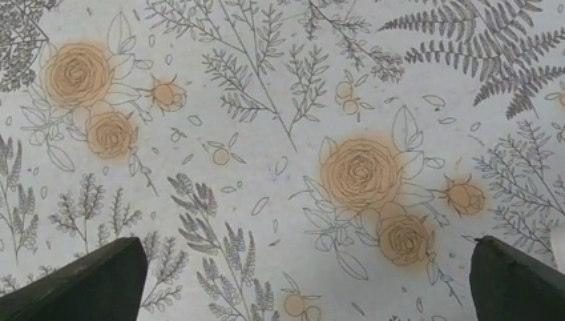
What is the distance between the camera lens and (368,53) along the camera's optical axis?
32.4 centimetres

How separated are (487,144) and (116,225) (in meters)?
0.207

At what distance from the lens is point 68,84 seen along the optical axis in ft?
1.107

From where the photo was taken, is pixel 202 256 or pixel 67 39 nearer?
pixel 202 256

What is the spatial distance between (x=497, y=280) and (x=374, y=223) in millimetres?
180

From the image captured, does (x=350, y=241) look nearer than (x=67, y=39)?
Yes

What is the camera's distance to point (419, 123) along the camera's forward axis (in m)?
0.313

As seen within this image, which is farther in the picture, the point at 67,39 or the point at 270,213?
the point at 67,39

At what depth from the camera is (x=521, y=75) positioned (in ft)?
1.027

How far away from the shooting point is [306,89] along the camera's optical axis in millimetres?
323

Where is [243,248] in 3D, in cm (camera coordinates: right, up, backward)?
(-2.0, -4.7, -30.9)

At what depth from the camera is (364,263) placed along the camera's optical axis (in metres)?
0.302

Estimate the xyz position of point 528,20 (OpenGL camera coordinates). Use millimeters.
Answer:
(138, 78, -318)

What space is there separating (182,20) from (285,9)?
60mm

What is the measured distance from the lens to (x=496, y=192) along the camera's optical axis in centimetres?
30.2

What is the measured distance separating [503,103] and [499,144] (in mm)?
23

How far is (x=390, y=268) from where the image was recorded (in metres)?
0.300

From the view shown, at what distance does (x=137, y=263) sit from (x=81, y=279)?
0.051m

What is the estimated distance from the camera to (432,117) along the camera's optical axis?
1.028ft

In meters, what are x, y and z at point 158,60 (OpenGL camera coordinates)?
(-0.071, 0.057, -0.335)

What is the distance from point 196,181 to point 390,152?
0.108m
